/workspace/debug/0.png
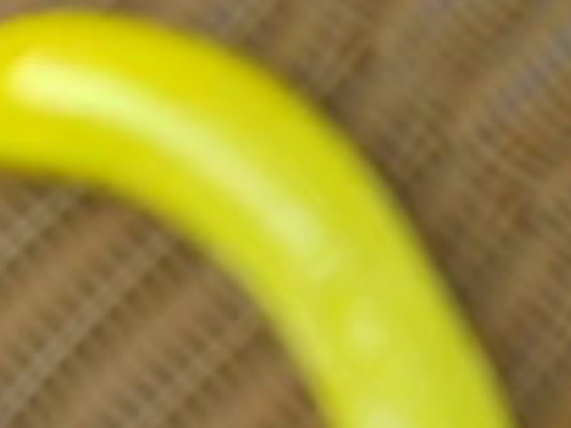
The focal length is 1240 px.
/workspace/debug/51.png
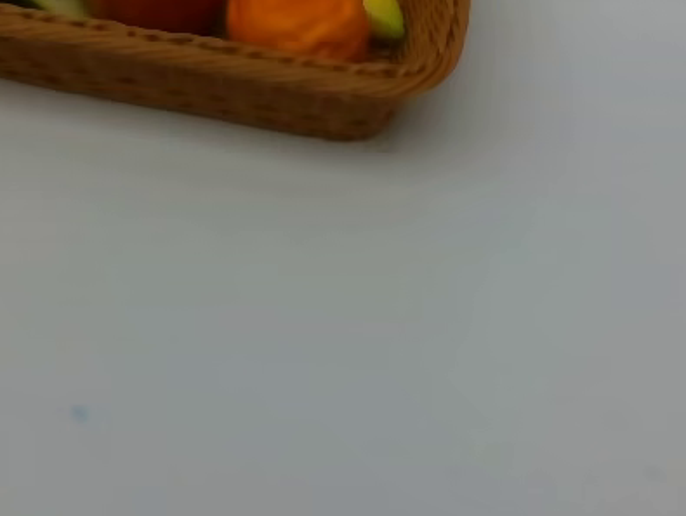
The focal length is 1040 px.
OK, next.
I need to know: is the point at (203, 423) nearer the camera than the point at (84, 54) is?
Yes

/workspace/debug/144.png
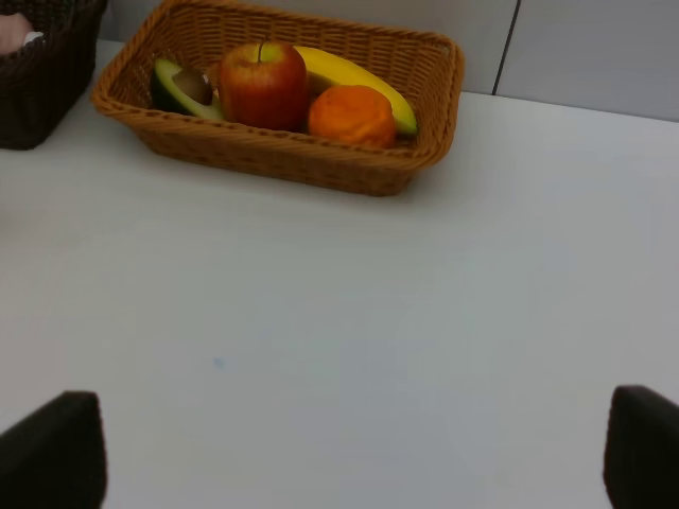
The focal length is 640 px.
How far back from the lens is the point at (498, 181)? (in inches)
23.0 inches

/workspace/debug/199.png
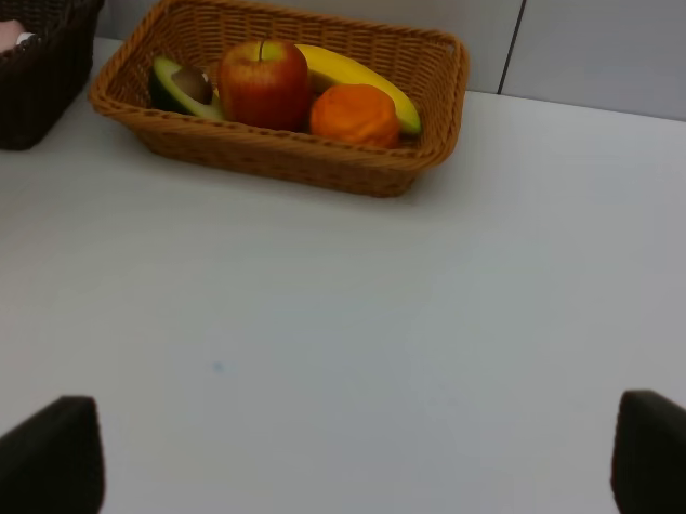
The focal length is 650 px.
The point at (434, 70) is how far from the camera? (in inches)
24.2 inches

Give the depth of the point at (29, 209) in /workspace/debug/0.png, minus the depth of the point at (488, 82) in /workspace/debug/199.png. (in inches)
-16.3 inches

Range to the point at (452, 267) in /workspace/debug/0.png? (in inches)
10.5 inches

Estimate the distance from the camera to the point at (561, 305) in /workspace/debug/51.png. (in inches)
19.7 inches

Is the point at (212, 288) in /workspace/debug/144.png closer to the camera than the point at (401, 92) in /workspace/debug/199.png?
Yes

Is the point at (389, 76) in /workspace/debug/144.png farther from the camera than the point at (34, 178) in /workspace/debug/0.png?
Yes

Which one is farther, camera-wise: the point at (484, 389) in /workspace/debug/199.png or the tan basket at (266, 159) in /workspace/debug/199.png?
The tan basket at (266, 159) in /workspace/debug/199.png

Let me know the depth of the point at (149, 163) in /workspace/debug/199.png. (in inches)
22.6 inches

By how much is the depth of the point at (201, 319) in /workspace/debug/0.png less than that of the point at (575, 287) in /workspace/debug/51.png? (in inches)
9.9 inches

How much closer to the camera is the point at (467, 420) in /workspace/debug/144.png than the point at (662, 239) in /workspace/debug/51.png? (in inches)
4.7 inches

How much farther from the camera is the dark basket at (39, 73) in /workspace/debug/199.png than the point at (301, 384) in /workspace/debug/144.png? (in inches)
4.0 inches

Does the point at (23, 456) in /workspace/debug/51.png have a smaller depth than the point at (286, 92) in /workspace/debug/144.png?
Yes

